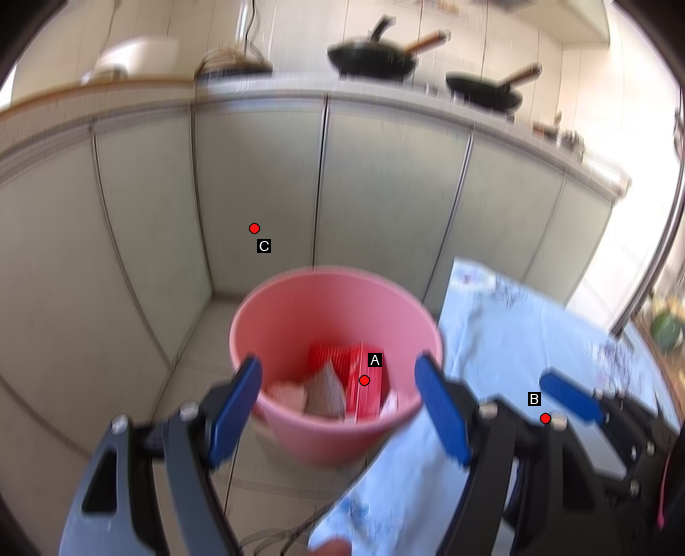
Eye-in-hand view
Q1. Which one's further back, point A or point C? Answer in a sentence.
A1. Point C sits farther back.

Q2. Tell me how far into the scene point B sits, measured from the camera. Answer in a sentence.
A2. It's 20.3 centimeters away.

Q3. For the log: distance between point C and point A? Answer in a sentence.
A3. I get 60.1 centimeters.

